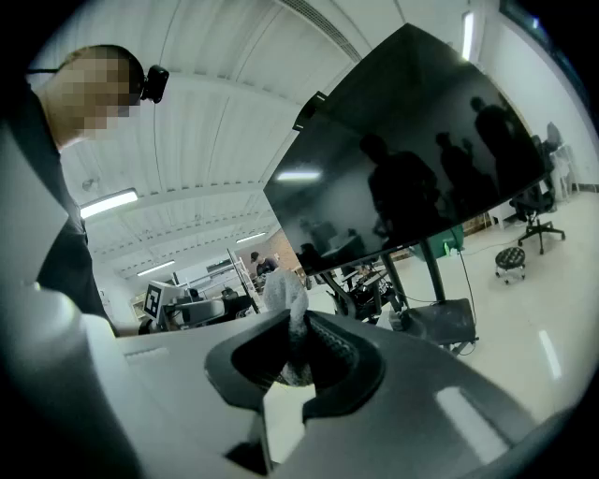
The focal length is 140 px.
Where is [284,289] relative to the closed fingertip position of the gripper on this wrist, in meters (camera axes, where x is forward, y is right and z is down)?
(0.003, -0.006, -0.014)

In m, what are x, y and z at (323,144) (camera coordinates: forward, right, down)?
(0.573, 0.104, -0.443)

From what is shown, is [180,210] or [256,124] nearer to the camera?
[256,124]

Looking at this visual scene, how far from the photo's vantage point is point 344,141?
0.50 m

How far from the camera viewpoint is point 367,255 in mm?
601

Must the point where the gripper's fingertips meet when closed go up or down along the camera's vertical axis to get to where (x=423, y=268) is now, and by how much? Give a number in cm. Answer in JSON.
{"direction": "down", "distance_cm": 43.4}

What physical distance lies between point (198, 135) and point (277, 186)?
151.3cm

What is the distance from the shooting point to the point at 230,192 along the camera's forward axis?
2523 mm

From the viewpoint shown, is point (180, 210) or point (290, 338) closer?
point (290, 338)

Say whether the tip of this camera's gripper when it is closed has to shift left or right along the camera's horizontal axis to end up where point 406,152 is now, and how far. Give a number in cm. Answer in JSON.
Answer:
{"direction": "right", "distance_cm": 36.7}

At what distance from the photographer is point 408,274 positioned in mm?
2178

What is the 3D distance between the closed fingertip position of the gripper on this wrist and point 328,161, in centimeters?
64.7

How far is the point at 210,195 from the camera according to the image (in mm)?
2261

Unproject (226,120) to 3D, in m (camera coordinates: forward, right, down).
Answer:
(1.295, -0.910, -1.473)

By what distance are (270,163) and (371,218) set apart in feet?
8.38

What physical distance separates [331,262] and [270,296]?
0.68 m

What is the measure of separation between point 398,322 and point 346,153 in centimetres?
79.1

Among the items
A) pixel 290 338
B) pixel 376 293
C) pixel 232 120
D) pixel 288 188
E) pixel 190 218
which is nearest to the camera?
pixel 290 338

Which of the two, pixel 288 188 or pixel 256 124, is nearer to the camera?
pixel 288 188

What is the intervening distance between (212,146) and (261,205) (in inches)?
92.26

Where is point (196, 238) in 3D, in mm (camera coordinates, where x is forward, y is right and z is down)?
(3674, -3128, -83)

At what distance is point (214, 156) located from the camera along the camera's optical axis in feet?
5.69

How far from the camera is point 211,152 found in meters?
1.63

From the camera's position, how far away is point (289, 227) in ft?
3.04

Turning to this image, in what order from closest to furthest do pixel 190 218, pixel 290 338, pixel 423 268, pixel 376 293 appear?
pixel 290 338 → pixel 376 293 → pixel 423 268 → pixel 190 218

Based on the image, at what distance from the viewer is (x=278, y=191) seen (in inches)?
35.15

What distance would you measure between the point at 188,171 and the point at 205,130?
2.425 ft
